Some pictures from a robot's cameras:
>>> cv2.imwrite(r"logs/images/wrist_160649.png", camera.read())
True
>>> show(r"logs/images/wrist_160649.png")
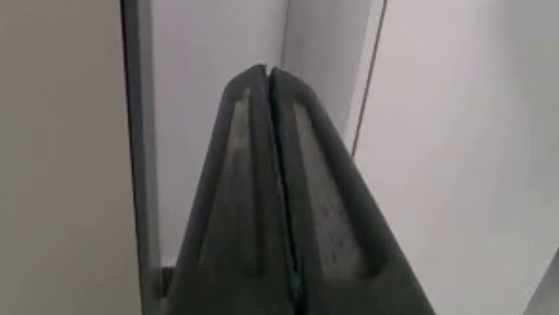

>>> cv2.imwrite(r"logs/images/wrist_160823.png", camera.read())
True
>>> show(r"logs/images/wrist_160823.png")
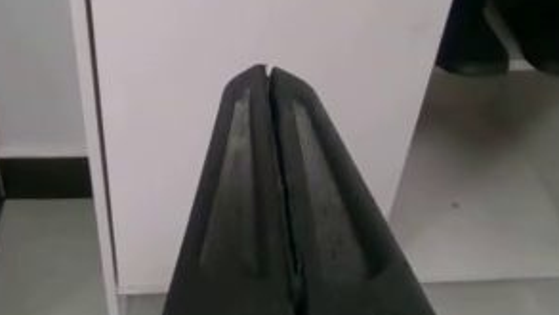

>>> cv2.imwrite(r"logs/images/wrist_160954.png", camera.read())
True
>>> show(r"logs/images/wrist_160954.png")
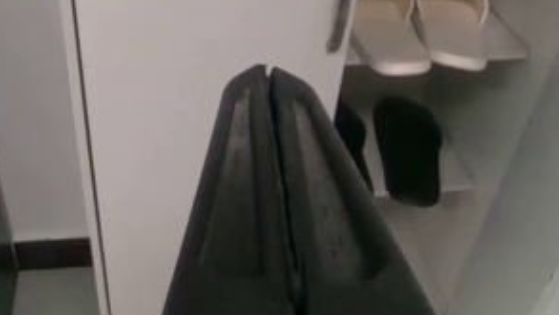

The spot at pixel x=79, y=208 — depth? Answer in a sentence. The spot at pixel x=79, y=208 lies at roughly 111.3 cm from the camera.
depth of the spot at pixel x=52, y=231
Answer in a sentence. The camera is separated from the spot at pixel x=52, y=231 by 114.6 cm.
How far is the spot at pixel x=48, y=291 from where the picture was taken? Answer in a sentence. From the lens, the spot at pixel x=48, y=291 is about 112.3 cm away.
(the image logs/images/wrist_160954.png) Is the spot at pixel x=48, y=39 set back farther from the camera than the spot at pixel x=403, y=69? yes
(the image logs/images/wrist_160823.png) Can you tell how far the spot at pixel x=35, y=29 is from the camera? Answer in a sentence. Along the camera's viewing axis, the spot at pixel x=35, y=29 is 74.9 cm out.
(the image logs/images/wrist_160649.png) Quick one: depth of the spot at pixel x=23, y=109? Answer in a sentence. The spot at pixel x=23, y=109 appears at a camera distance of 51.1 cm.
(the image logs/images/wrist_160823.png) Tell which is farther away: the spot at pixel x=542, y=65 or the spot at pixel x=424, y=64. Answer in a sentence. Comparing how far the spot at pixel x=542, y=65 and the spot at pixel x=424, y=64 are from the camera, the farther is the spot at pixel x=542, y=65.
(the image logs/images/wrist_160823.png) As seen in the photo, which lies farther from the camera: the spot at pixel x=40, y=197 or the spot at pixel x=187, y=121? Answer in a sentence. Out of the spot at pixel x=40, y=197 and the spot at pixel x=187, y=121, the one further from the camera is the spot at pixel x=40, y=197.
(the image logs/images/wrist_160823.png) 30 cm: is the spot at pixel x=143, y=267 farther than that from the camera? yes
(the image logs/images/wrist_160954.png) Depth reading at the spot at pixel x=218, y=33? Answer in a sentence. The spot at pixel x=218, y=33 has a depth from the camera of 58.9 cm.
